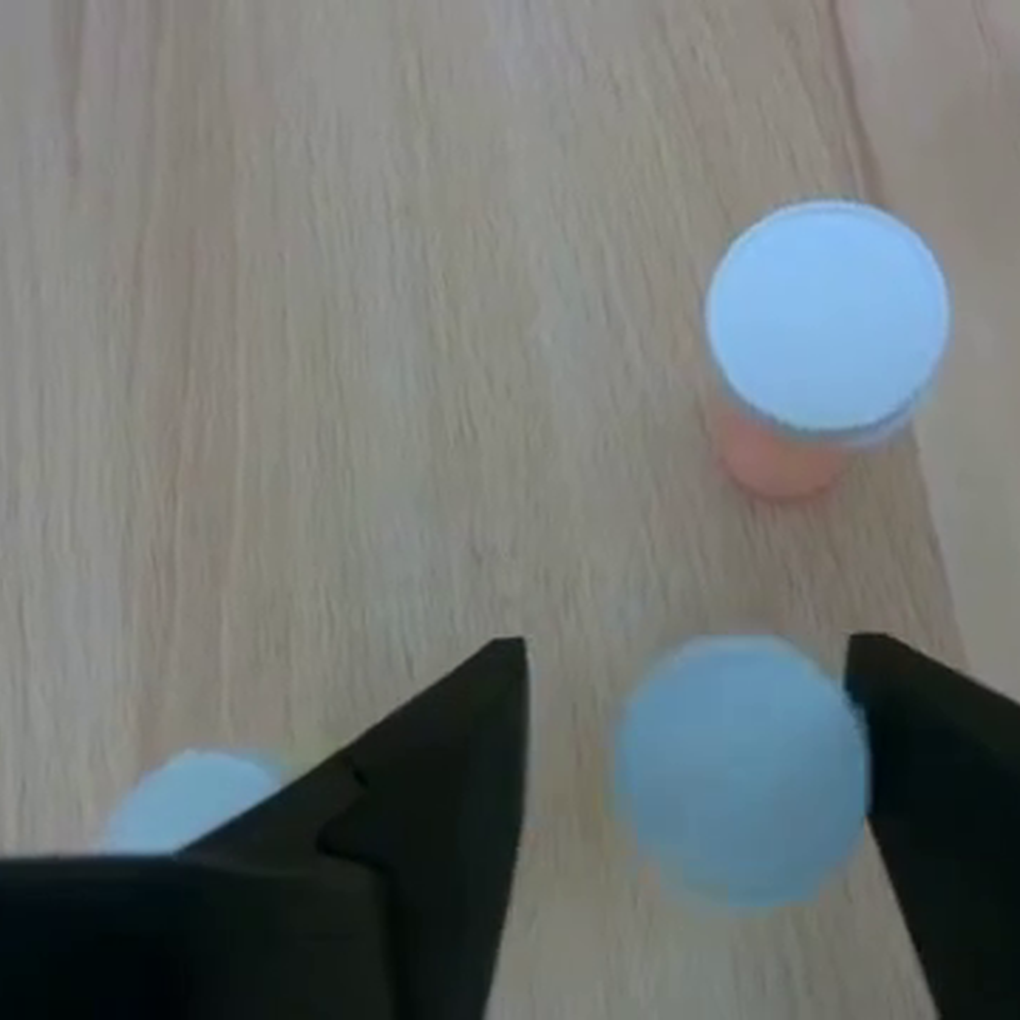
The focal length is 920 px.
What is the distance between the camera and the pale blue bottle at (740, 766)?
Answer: Approximately 3.7 inches.
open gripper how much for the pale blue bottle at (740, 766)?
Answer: Best guess: 1.0 inches.
